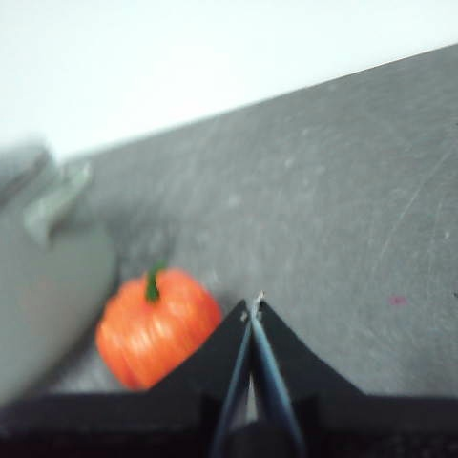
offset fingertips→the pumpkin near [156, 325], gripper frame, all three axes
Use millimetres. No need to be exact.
left by 61 / down by 86 / forward by 119
